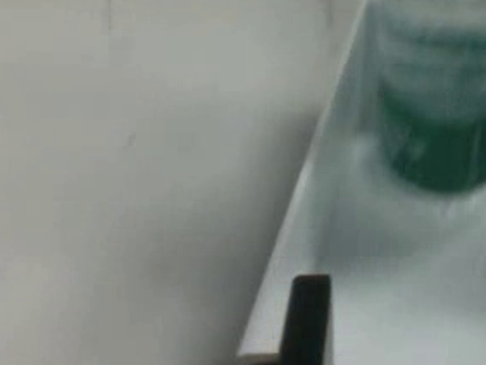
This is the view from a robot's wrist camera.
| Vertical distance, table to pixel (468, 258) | 0.000 meters |
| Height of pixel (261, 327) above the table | 0.064 meters |
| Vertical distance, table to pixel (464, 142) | 0.076 meters |
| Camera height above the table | 0.435 meters |
